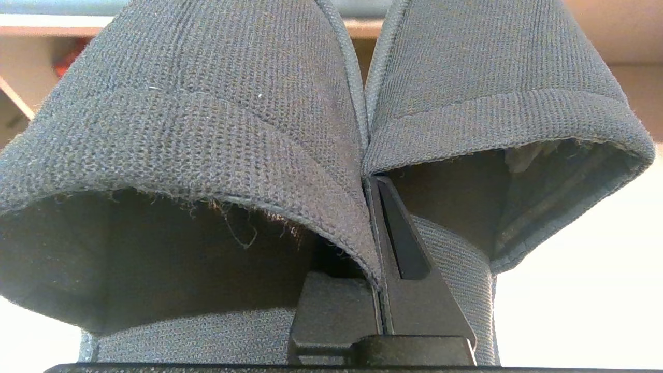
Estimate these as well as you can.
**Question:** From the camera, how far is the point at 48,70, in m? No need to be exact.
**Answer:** 0.64m

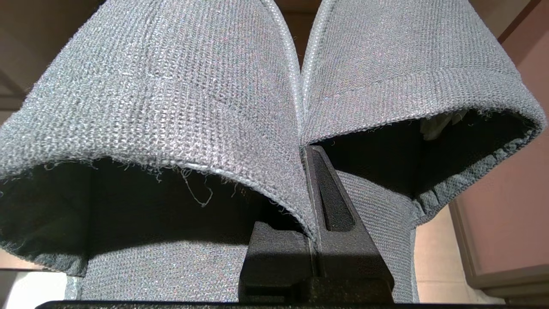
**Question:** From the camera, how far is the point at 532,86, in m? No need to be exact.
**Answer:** 0.54m

